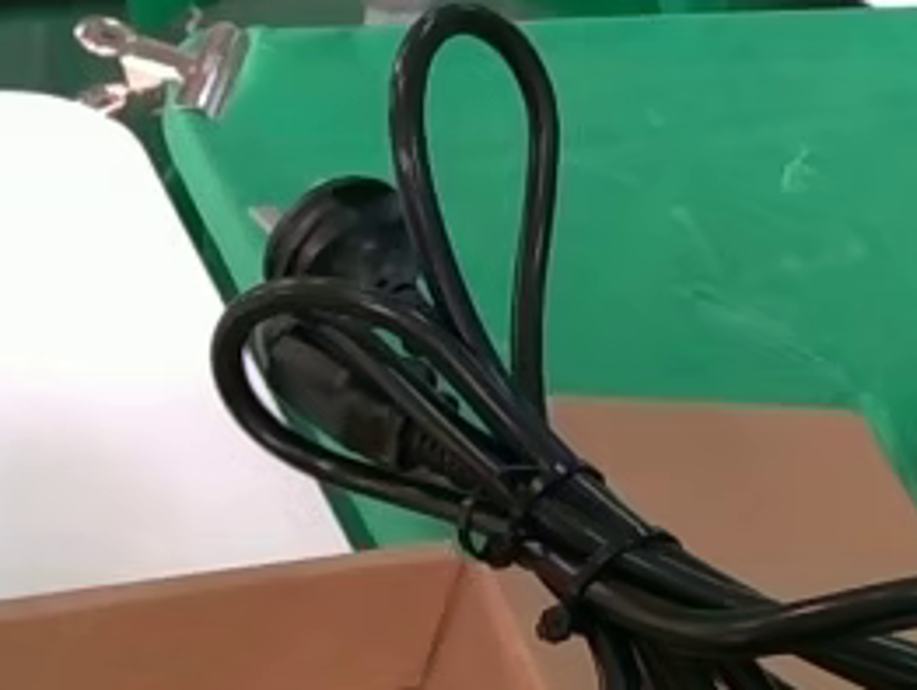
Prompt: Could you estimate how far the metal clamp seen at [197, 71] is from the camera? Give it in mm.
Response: The depth is 565 mm.

